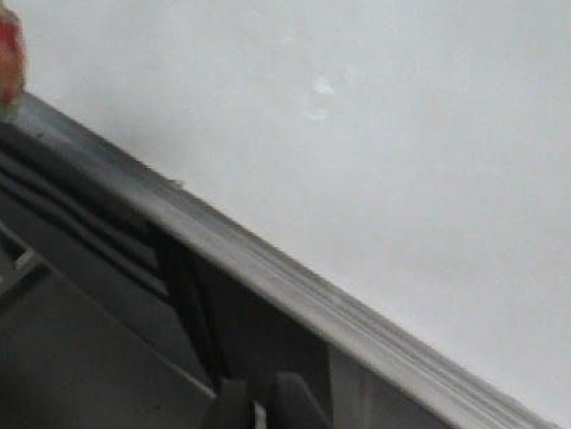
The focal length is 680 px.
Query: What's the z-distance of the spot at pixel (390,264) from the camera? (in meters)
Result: 0.24
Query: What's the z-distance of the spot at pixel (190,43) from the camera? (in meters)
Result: 0.28
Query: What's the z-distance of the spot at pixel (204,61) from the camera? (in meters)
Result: 0.27
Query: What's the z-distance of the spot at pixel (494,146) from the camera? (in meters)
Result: 0.22
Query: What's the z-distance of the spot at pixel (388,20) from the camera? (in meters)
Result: 0.23
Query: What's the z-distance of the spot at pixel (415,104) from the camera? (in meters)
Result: 0.23
